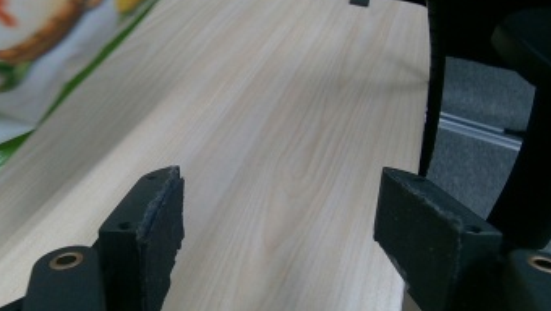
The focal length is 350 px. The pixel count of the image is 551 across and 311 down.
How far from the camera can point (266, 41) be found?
32.6 cm

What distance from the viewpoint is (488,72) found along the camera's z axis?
5.131ft

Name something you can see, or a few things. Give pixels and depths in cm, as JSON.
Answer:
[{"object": "wooden table", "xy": [287, 114], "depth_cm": 25.7}]

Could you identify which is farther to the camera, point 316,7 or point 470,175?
point 470,175

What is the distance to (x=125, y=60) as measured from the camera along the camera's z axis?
283mm

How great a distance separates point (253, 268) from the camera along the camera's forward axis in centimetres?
17.2

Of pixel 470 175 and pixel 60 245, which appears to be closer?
pixel 60 245

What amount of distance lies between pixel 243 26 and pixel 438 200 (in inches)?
11.68

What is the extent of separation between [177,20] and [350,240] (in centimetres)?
26.6

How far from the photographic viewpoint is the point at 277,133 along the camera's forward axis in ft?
0.79

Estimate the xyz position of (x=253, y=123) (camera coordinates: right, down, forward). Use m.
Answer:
(-0.016, -0.022, 0.246)

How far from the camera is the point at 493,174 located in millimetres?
1145

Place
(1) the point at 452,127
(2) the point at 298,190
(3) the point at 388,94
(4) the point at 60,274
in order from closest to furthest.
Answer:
1. (4) the point at 60,274
2. (2) the point at 298,190
3. (3) the point at 388,94
4. (1) the point at 452,127

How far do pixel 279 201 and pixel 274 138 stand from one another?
0.05 metres

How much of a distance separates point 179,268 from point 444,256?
0.13 m

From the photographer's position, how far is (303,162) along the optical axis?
0.23 m

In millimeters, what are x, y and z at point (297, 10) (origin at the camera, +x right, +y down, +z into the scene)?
(22, -151, 374)

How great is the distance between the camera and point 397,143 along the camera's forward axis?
248mm
